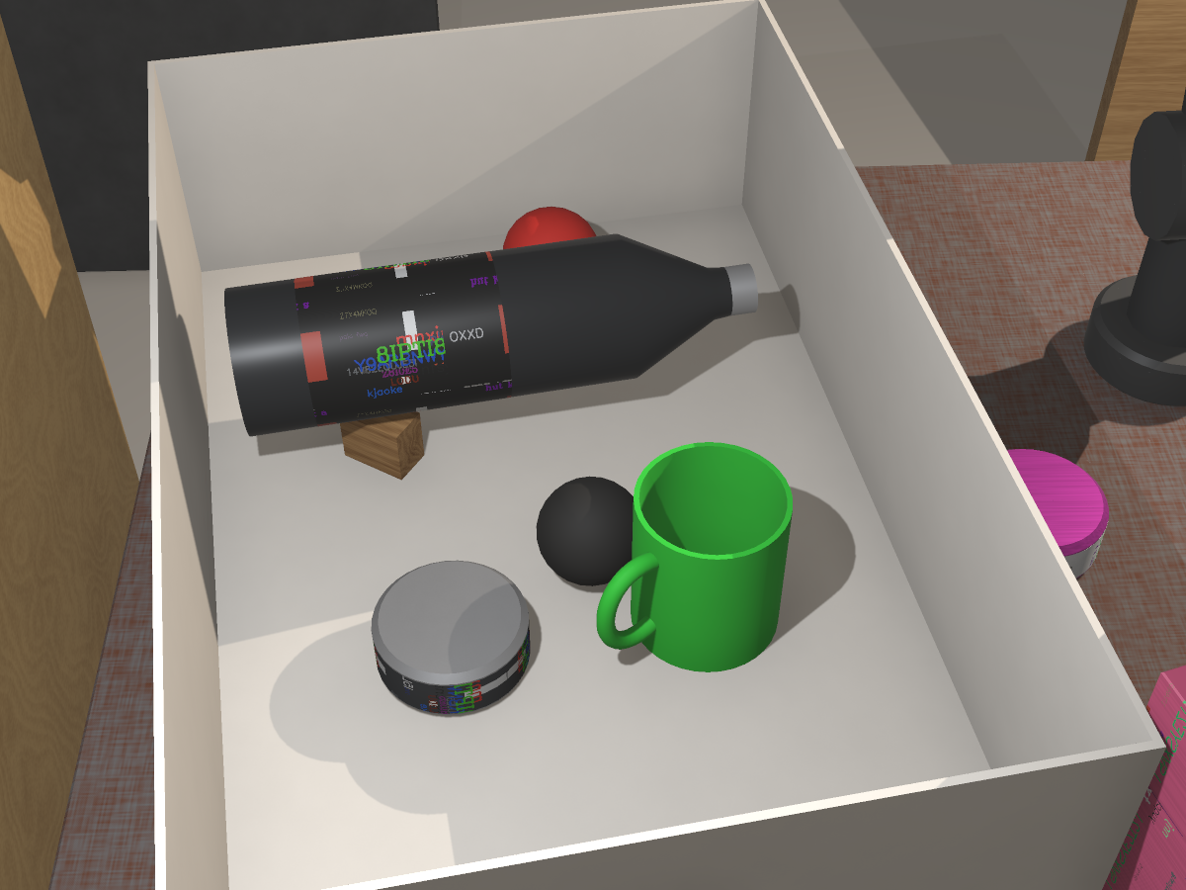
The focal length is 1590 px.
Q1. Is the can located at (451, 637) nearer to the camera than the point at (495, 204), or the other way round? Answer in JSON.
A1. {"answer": "can located at (451, 637)"}

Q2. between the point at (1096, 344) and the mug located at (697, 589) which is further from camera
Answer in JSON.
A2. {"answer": "point at (1096, 344)"}

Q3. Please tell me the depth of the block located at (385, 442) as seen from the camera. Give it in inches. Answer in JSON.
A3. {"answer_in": 37.7}

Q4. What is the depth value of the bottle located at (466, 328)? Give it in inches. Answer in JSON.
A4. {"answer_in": 35.6}

